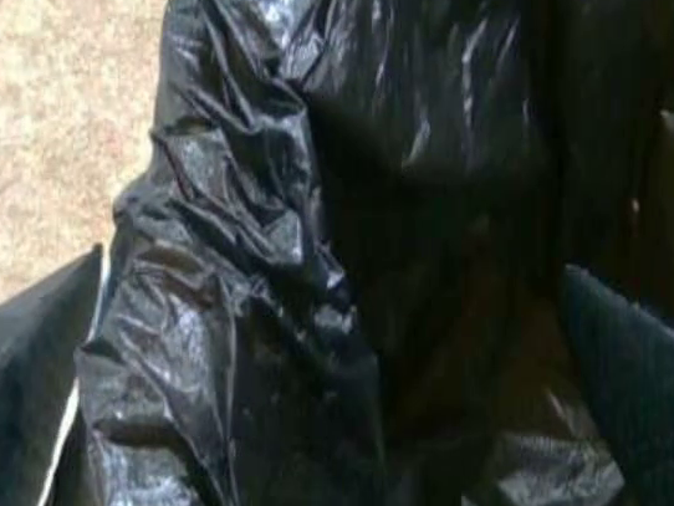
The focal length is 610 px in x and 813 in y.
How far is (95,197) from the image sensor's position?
40.5cm

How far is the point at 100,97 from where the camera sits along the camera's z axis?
0.44 metres

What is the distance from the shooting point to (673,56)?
191 millimetres

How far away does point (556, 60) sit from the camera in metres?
0.18

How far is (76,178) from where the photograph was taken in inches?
16.09

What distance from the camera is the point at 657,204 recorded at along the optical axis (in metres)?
0.20

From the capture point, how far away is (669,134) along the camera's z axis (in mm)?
198

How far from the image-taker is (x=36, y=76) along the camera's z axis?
0.43 m
